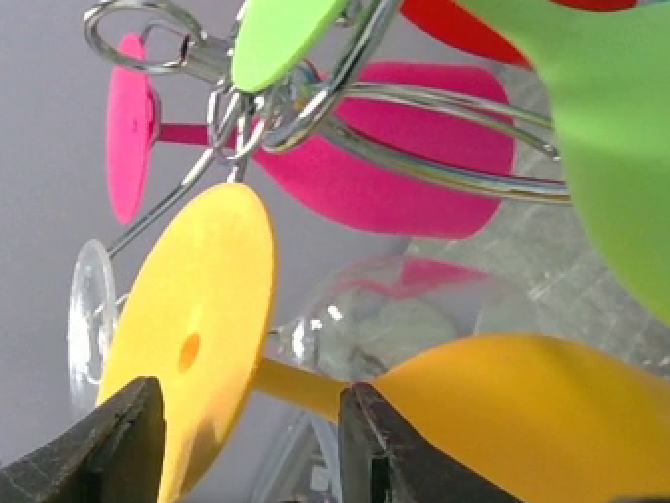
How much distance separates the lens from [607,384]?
20.3 centimetres

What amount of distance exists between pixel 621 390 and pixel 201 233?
0.12 meters

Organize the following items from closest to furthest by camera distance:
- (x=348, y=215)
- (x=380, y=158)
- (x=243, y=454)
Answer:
(x=380, y=158) < (x=348, y=215) < (x=243, y=454)

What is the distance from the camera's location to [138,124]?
0.29 metres

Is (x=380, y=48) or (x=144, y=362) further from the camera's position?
(x=380, y=48)

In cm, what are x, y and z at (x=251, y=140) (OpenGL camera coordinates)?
(-2.4, 3.1, -22.1)

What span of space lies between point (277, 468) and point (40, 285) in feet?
1.13

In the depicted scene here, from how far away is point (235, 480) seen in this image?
90.8 centimetres

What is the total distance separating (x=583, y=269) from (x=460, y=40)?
0.27 meters

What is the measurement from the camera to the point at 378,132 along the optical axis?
0.33 meters

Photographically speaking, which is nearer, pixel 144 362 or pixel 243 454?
pixel 144 362

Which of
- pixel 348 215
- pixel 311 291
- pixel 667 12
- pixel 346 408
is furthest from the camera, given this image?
pixel 311 291

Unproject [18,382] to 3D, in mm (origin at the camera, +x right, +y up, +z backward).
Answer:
(-314, -130, -750)

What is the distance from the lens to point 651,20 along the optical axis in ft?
0.49

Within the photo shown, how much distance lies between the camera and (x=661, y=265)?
163 millimetres

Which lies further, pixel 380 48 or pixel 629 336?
pixel 380 48

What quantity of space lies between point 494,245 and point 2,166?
0.41 m

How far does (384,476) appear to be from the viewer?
0.09 meters

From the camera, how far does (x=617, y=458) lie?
0.623 ft

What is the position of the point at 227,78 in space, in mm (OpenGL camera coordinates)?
(-30, 48, -217)

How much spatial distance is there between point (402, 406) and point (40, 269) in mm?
589

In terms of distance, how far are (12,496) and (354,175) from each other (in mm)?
262

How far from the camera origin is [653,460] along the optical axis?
0.20 metres
